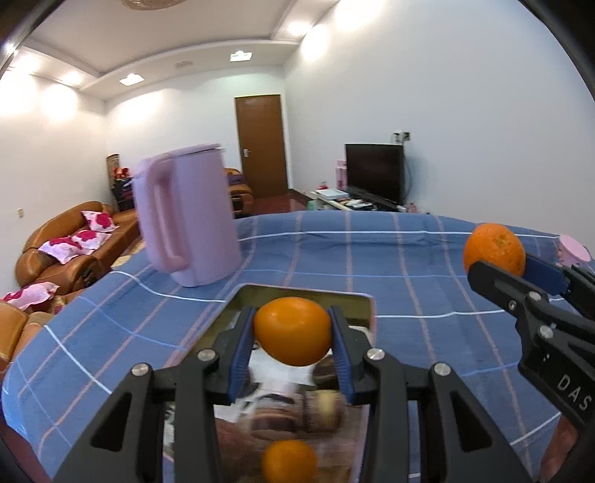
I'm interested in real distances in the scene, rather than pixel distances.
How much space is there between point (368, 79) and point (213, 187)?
6.738 ft

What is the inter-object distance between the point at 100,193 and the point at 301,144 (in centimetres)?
357.5

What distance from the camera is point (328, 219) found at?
40.6 centimetres

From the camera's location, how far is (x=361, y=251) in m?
0.37

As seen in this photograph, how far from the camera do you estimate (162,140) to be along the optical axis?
327.4cm

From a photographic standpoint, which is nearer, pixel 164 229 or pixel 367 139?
pixel 164 229

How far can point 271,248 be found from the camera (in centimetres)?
41.7

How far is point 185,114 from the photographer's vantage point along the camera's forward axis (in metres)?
3.23

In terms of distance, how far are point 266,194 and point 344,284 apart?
4226 mm

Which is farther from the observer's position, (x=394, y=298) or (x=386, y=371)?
(x=394, y=298)

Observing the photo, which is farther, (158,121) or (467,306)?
(158,121)

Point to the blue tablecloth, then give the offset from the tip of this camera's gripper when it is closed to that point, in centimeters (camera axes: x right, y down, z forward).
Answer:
(372, 256), offset (13.3, -3.0, 22.6)

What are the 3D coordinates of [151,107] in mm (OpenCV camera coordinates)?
(-2571, -2689, 2943)

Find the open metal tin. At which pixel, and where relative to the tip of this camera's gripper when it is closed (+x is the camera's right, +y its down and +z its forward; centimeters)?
(305, 291), offset (1.5, 0.5, 10.7)

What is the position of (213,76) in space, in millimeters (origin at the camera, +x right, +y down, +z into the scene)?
(-1446, -3307, 3086)

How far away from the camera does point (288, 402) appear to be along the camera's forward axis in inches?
5.44

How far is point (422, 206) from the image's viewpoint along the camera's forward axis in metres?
1.44

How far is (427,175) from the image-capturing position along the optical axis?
1.31 metres

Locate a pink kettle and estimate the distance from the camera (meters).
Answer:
[186, 219], 0.296 meters

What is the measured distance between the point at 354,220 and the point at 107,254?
2.25 meters
